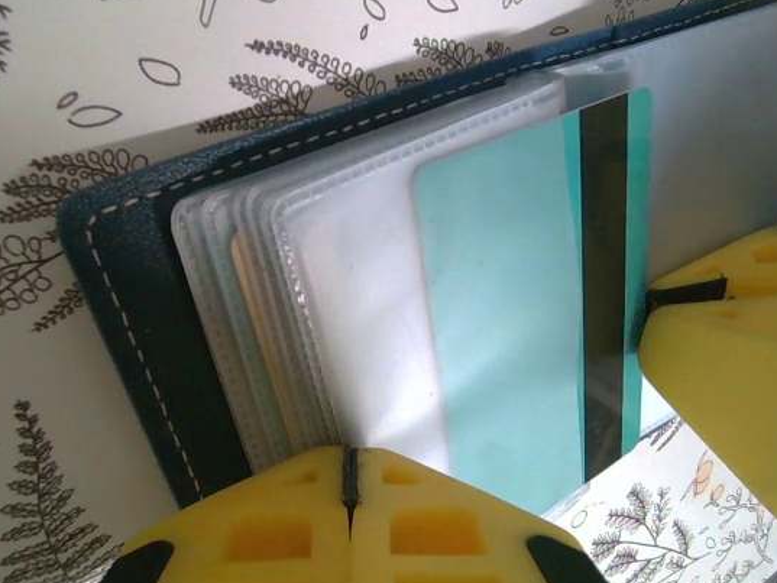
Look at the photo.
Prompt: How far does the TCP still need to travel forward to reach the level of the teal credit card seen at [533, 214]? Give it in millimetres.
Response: Approx. 16 mm

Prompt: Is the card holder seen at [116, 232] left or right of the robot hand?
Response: Left

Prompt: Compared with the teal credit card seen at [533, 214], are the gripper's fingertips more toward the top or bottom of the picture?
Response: Bottom

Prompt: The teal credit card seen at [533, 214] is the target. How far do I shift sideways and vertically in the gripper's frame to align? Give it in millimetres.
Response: Right by 30 mm, up by 40 mm

